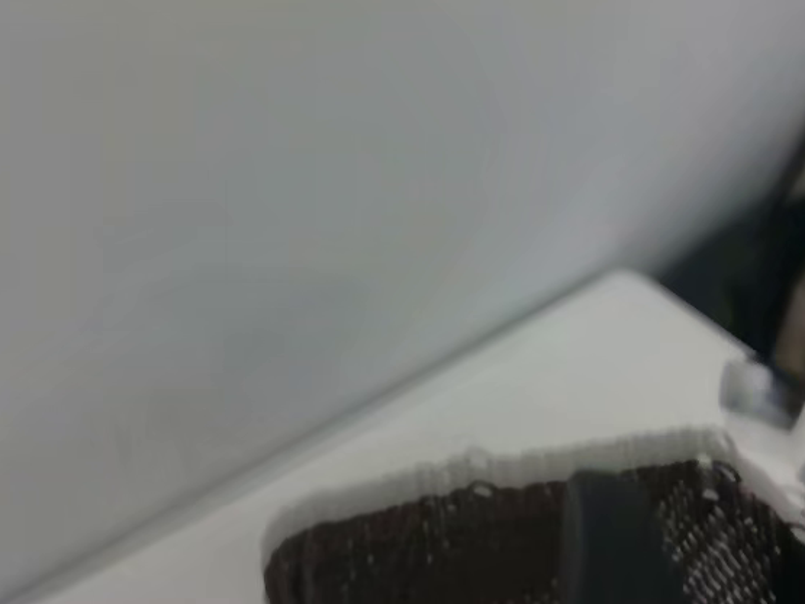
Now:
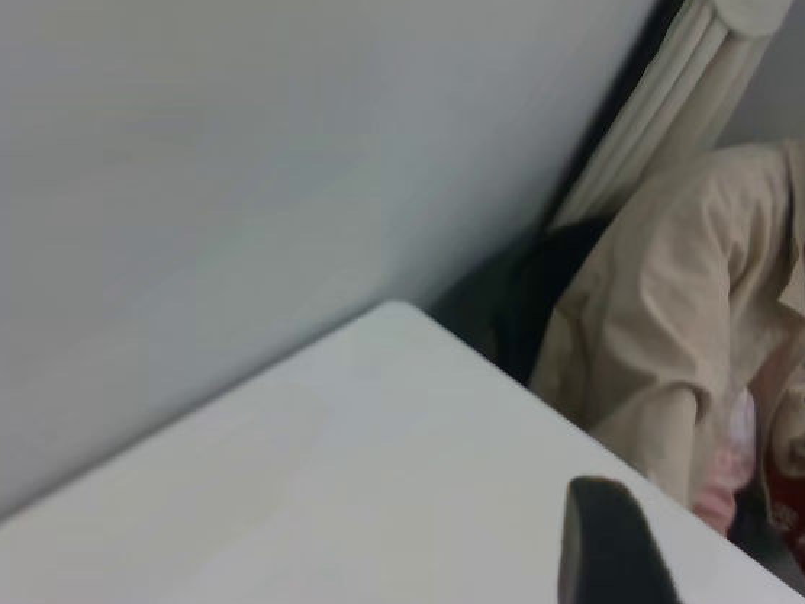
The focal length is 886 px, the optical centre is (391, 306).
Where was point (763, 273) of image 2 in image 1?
out of view
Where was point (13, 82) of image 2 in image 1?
[281, 62]
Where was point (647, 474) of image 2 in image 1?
out of view
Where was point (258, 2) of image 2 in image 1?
out of view
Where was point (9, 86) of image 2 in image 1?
[277, 66]
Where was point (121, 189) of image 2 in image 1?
[366, 172]
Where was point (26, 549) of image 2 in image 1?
[264, 527]
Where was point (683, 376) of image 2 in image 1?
out of view
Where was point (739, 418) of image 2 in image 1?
out of view
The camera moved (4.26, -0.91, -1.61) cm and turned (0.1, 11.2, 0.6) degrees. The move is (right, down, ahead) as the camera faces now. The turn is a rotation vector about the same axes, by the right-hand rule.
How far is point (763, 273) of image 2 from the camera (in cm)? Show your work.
Same point in image 1: out of view, so can't triangulate
Depth by eye ≈ 110.2 cm
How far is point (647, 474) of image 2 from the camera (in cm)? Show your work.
Same point in image 1: out of view, so can't triangulate
Depth by eye ≈ 92.8 cm
